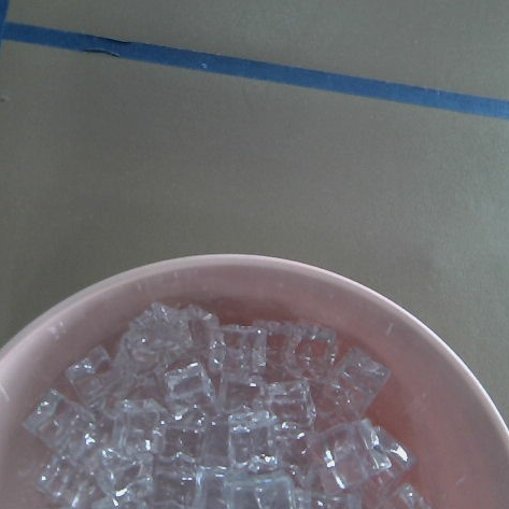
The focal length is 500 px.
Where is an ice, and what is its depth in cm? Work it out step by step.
Pixel: (252, 451)
Edges: (229, 441), (274, 441)
Span in pixels = 274 - 229 = 45 px
Actual span ~ 1.9 cm
Depth = focal length * actual span / span in pixels = 500 * 1.9 / 45 = 21.1 cm
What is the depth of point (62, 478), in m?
0.213
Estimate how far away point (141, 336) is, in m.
0.210
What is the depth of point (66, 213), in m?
0.262
